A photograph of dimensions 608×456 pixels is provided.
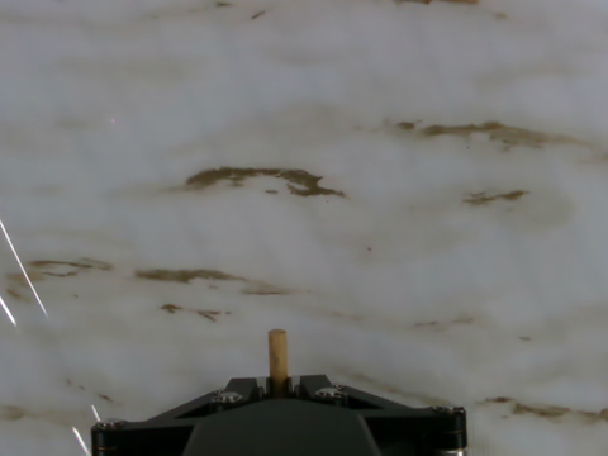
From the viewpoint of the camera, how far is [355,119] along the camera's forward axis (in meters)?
0.396

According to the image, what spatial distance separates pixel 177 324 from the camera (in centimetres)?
40.1

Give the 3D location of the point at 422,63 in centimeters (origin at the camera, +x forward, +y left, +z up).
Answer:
(39.6, -8.1, 11.2)

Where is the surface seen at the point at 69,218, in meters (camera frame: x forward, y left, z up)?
(0.390, 0.162, 0.007)

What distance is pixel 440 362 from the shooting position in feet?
1.355

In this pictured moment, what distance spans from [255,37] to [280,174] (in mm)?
93

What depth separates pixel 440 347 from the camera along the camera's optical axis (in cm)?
41.2

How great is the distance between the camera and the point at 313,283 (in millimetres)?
404

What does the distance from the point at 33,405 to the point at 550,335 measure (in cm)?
37.1

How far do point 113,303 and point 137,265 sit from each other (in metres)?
0.032

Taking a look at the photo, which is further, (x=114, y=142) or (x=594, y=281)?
(x=594, y=281)

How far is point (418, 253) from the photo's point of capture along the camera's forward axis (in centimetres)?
40.6

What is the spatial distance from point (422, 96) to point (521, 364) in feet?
0.665

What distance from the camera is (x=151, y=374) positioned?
40.2 cm

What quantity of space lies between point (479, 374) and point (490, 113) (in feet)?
0.605

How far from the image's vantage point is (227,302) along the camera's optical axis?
401 millimetres

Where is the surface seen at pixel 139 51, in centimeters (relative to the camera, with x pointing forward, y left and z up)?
(38.5, 11.1, 11.9)

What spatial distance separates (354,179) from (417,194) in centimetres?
4.6

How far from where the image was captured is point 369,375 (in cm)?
41.1
